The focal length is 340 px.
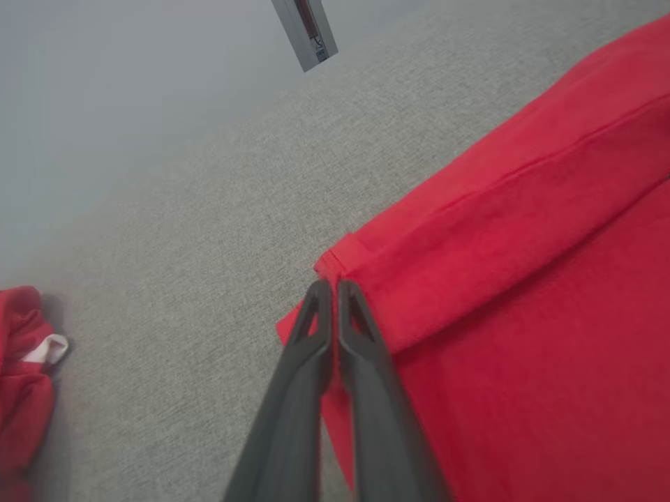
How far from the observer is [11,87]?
467 mm

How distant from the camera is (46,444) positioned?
0.166 metres

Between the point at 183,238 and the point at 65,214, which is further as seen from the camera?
the point at 65,214

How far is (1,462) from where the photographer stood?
145 mm

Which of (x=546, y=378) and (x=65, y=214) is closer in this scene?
(x=546, y=378)

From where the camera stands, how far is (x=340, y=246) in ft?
0.491

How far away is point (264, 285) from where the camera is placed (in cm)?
17.0

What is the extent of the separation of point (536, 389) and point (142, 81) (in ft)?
2.025

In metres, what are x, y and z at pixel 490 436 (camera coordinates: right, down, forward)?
(0.047, 0.056, 0.099)

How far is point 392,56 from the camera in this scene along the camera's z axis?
262 millimetres

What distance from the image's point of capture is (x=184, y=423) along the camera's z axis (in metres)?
0.143

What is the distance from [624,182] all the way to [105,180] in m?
0.696

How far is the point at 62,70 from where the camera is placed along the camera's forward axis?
0.474 metres

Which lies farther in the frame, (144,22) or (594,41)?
(144,22)

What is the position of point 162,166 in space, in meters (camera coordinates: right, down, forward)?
(-0.162, -0.079, 0.325)

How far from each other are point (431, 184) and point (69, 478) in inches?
8.33

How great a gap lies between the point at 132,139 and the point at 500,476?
2.142 ft
